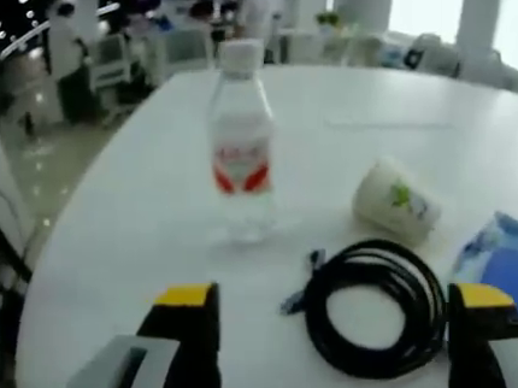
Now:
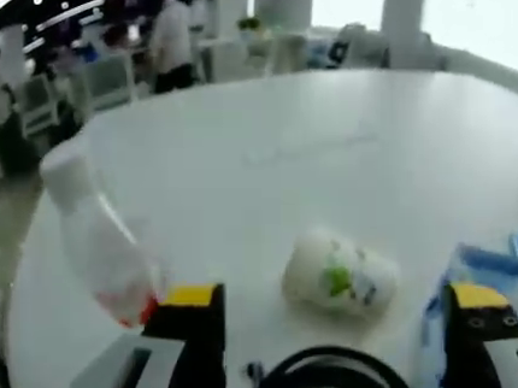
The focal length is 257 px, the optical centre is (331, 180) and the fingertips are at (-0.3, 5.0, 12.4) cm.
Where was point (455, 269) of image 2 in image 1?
[491, 230]
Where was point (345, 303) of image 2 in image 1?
[402, 213]
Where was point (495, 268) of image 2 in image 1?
out of view
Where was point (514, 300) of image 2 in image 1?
out of view
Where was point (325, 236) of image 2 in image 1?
[394, 167]
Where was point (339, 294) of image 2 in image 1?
[399, 206]
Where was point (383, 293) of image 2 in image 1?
[433, 212]
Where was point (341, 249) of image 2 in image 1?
[405, 176]
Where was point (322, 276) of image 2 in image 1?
[389, 189]
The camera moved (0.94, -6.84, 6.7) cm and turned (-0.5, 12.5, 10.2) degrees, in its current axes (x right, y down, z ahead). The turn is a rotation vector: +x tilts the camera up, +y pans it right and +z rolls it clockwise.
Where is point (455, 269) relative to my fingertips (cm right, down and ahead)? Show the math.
Same point in image 1: (491, 230)
Lens distortion: too large to triangulate
Estimated depth ≈ 23.9 cm
Right of the camera ≈ 13.3 cm
Down from the camera ≈ 9.5 cm
Offset = (right, down, depth) − fingertips = (13.3, 9.5, 23.9) − (-0.3, 5.0, 12.4) = (13.6, 4.5, 11.5) cm
Between the fingers? no
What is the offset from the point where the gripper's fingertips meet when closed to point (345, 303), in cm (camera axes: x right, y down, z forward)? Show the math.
Same point in image 1: (402, 213)
Lens distortion: too large to triangulate
Estimated depth ≈ 17.4 cm
Right of the camera ≈ 1.0 cm
Down from the camera ≈ 9.0 cm
Offset = (right, down, depth) − fingertips = (1.0, 9.0, 17.4) − (-0.3, 5.0, 12.4) = (1.3, 4.0, 5.0) cm
Between the fingers? no
